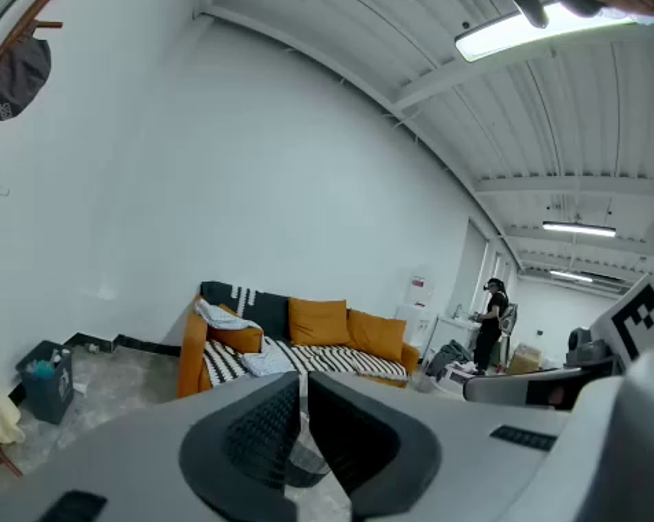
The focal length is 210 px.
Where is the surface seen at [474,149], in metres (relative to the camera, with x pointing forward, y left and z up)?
(2.155, -1.830, 1.373)

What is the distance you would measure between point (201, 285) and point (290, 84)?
5.704 ft

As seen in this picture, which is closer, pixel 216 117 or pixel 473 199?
pixel 216 117

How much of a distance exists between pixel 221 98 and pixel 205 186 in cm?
68.6

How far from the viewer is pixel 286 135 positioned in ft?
4.784

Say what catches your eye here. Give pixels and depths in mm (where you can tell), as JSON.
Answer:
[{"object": "person", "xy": [493, 324]}, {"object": "sofa", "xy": [322, 333], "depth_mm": 1468}]

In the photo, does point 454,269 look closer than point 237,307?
No

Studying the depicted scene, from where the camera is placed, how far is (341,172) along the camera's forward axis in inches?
68.63

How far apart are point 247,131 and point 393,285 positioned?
1970 millimetres

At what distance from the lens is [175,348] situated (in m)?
1.182

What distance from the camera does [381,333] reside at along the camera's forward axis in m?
1.626

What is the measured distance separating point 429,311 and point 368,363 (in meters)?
1.107

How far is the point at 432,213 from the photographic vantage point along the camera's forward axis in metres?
2.460

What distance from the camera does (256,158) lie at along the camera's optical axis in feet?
4.478

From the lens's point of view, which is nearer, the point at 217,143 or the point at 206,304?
the point at 206,304

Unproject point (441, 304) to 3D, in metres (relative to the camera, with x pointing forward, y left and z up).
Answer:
(2.798, -1.657, -0.604)

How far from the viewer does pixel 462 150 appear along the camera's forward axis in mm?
2280

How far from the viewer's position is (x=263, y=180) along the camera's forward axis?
1.408 m
